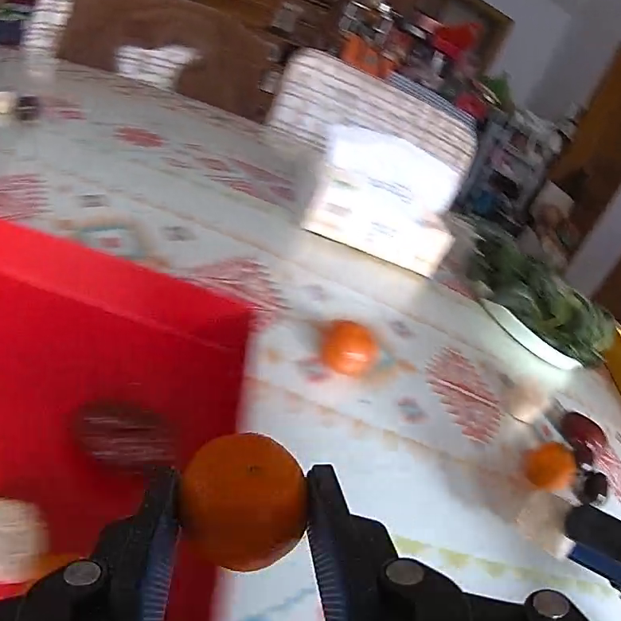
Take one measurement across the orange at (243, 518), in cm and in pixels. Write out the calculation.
True span ≈ 3.3 cm
Opposite edges: (243, 433), (243, 571)
Span in pixels = 571 - 433 = 138 px
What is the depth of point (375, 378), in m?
0.31
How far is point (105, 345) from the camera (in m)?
0.24
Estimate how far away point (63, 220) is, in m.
0.32
